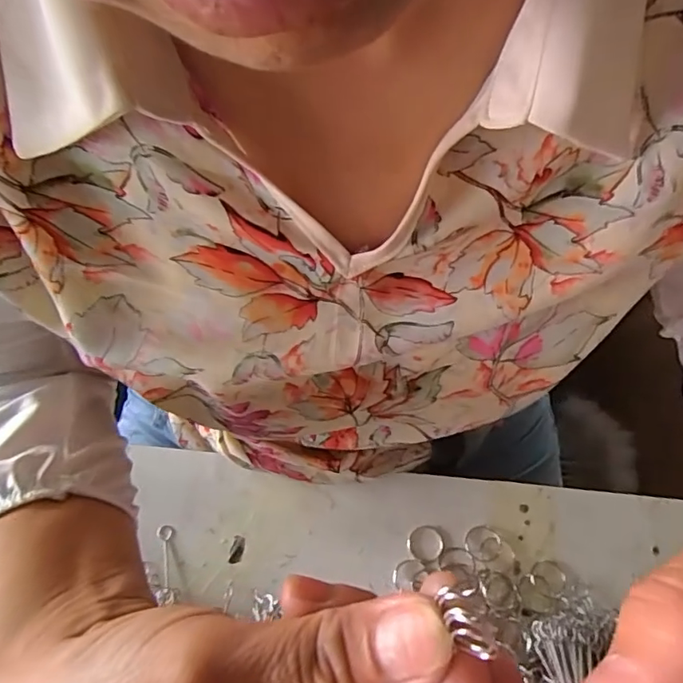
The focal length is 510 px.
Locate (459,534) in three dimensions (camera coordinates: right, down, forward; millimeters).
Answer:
(85, 138, 368)

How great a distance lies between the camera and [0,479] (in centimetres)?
19.7

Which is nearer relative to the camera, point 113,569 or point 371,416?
point 113,569

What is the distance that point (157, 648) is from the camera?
11.3cm

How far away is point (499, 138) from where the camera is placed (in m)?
0.187

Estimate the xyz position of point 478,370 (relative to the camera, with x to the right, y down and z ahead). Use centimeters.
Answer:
(6.6, 1.4, 24.7)

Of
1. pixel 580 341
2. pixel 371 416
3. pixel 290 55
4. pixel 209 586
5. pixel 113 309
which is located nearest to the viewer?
pixel 290 55

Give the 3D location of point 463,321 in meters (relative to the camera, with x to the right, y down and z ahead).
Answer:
(0.051, -0.008, 0.214)

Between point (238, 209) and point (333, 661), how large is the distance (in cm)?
14.2

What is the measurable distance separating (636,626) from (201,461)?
338 mm

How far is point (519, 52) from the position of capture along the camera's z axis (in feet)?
0.518

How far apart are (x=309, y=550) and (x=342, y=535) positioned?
2.5 centimetres

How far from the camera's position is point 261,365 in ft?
0.713

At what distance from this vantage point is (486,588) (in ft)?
1.142

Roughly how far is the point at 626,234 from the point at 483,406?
0.347 ft

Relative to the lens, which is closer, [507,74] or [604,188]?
[507,74]

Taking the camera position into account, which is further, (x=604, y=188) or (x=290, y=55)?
(x=604, y=188)

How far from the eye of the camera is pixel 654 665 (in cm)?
8.9

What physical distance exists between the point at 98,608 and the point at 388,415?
15.7cm

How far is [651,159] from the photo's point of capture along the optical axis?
189mm

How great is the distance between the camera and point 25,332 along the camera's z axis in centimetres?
25.3

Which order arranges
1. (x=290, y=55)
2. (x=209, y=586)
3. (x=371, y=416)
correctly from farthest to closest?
(x=209, y=586) → (x=371, y=416) → (x=290, y=55)

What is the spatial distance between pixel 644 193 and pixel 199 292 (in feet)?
0.577
